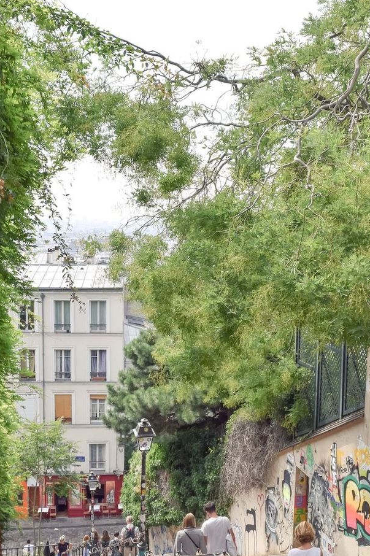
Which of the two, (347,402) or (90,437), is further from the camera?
(90,437)

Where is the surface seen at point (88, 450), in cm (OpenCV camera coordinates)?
(-522, 936, 4354)

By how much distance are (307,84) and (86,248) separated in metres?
3.98

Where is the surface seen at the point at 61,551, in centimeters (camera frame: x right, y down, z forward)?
(-344, 763, 2235)

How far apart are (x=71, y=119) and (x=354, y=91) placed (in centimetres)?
395

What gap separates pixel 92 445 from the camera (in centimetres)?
4364

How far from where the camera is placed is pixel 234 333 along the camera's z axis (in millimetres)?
9478

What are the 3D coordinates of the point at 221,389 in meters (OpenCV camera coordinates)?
(0.77, 2.38, 17.08)

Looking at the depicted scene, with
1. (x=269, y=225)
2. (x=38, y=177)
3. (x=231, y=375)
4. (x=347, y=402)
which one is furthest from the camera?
(x=231, y=375)

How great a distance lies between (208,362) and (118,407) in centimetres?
1493

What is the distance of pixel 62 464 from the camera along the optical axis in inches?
1444

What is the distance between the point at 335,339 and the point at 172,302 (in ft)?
9.24

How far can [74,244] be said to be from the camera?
444 inches

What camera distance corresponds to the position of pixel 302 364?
15.4 metres

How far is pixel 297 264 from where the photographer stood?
8039 mm

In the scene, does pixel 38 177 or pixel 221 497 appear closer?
pixel 38 177

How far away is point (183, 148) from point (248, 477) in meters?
8.77

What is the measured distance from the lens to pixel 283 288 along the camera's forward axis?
8008 mm

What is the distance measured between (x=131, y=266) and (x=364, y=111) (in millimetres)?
3897

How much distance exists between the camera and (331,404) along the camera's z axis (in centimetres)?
1376

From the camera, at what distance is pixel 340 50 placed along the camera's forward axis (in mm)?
11811

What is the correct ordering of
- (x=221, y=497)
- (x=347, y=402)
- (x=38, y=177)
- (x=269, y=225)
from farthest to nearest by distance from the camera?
(x=221, y=497) > (x=347, y=402) > (x=38, y=177) > (x=269, y=225)
